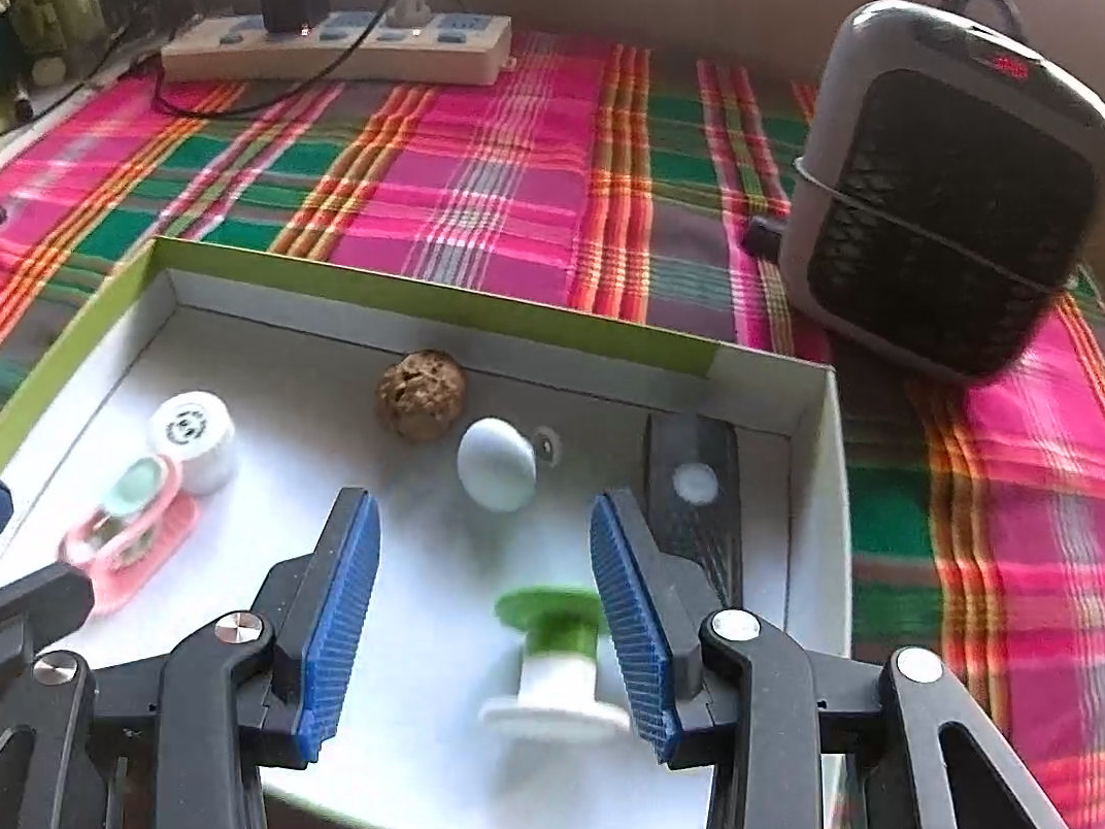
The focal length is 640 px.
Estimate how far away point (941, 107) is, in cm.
15.1
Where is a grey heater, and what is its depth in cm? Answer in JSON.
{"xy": [948, 192], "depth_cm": 16.3}
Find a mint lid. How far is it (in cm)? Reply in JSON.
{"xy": [129, 532], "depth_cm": 15.0}
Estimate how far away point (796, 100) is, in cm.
39.2
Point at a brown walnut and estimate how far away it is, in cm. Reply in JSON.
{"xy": [423, 393], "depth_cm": 18.0}
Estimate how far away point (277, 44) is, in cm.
38.5
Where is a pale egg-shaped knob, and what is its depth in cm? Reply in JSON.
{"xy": [497, 465], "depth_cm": 17.0}
